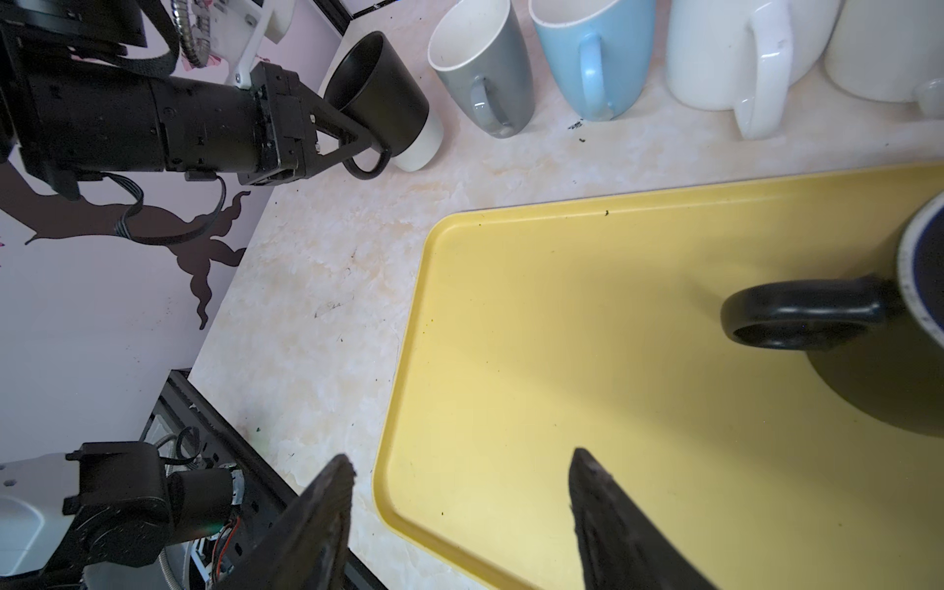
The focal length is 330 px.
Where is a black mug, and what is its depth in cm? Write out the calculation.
Pixel: (371, 89)
Edge pixels: (340, 62), (399, 153)
Size in pixels = √((399 - 340)² + (153 - 62)²) = 108 px
Actual size ≈ 10.7 cm
Depth = focal length × actual size / size in pixels = 330 × 10.7 / 108 = 32.7 cm
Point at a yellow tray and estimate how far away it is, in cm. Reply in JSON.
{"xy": [565, 342], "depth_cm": 25.8}
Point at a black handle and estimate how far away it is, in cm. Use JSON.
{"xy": [794, 314], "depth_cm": 13.6}
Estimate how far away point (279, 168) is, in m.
0.239
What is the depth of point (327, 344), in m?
0.404
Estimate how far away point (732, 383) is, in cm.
20.0
